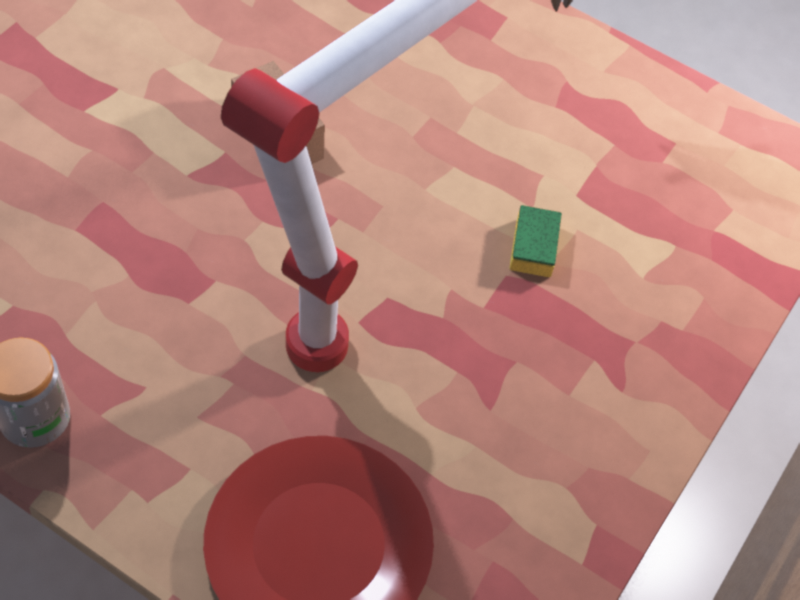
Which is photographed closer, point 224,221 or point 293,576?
point 293,576

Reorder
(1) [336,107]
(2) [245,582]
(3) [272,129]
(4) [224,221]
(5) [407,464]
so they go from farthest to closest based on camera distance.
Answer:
(1) [336,107] > (4) [224,221] > (5) [407,464] > (2) [245,582] > (3) [272,129]

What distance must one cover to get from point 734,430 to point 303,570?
4.014 ft

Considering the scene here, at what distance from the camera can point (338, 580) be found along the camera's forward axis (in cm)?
145.4

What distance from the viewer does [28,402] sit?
1430mm

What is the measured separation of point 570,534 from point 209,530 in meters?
0.419

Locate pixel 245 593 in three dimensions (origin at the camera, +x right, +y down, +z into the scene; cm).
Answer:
(-17.2, 32.6, 143.0)

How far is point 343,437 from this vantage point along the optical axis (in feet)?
5.104

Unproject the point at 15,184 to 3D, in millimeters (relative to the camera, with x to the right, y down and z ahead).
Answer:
(-515, -155, 1723)

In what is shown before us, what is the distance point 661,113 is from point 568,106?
5.38 inches

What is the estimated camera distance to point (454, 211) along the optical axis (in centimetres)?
175.3

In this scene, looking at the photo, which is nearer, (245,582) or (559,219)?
(245,582)

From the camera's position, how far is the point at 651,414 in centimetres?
160.4

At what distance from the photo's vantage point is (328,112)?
183.1 cm

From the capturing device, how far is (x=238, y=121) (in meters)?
1.135

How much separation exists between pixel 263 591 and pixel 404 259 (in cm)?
48.9

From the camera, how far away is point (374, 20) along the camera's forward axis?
1226 mm
